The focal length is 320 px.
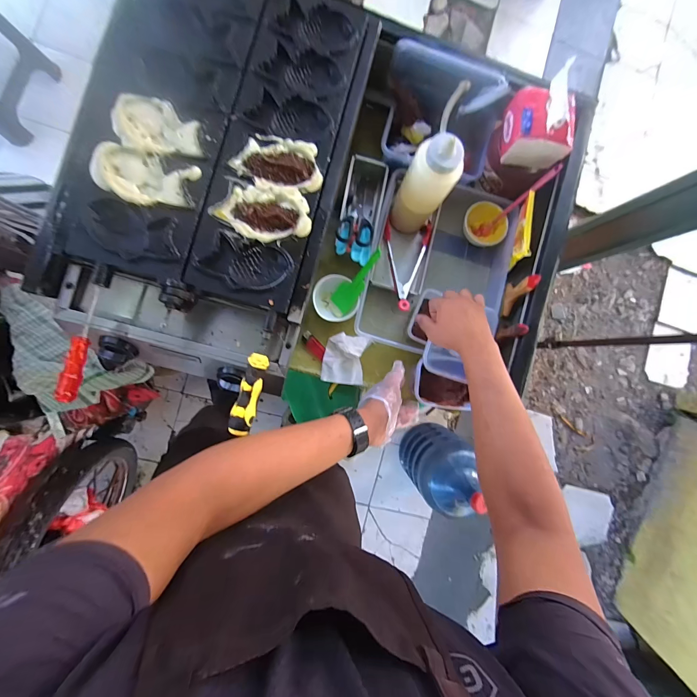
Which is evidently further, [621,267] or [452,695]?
[621,267]

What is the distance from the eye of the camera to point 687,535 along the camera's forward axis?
127.8 cm

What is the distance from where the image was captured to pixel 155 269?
460 mm

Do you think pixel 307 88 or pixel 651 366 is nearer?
pixel 307 88

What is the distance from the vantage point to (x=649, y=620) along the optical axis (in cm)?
133.1

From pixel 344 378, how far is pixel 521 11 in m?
1.941

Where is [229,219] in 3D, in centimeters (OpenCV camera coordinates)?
(-17.5, -19.0, 47.3)

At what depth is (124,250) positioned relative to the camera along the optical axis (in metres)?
0.447

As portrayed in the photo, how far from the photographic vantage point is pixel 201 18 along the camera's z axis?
474 millimetres

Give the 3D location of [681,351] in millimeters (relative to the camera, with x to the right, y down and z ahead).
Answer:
(1619, 13, 1564)

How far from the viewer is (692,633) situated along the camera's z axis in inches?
47.34

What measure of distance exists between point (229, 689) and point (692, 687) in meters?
1.946

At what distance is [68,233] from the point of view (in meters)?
0.444

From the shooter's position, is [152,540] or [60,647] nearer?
[60,647]

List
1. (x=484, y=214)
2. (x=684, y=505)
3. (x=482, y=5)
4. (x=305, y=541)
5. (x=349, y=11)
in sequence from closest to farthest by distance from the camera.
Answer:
(x=305, y=541)
(x=349, y=11)
(x=484, y=214)
(x=684, y=505)
(x=482, y=5)

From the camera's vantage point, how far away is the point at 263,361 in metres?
0.475

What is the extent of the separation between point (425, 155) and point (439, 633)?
1.975ft

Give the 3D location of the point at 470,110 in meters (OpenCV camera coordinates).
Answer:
(0.226, -0.442, 0.596)

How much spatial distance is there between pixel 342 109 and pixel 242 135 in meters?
0.160

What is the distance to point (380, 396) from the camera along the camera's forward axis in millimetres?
496

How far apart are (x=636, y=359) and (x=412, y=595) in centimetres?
184.4

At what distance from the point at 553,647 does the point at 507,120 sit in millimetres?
725

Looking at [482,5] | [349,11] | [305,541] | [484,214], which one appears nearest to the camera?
[305,541]
